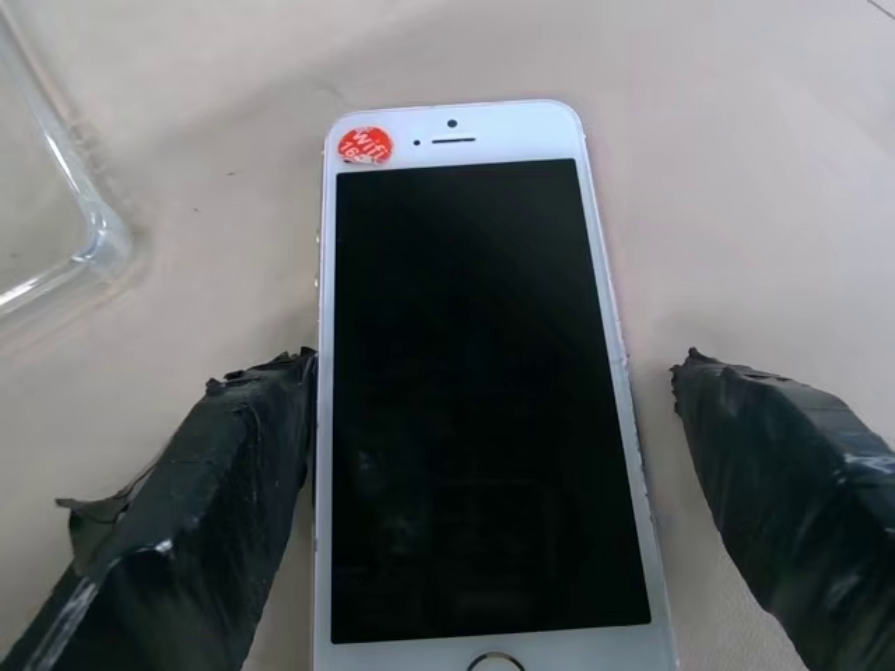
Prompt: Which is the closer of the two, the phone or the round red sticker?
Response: The phone

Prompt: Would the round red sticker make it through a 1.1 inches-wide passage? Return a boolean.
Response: True

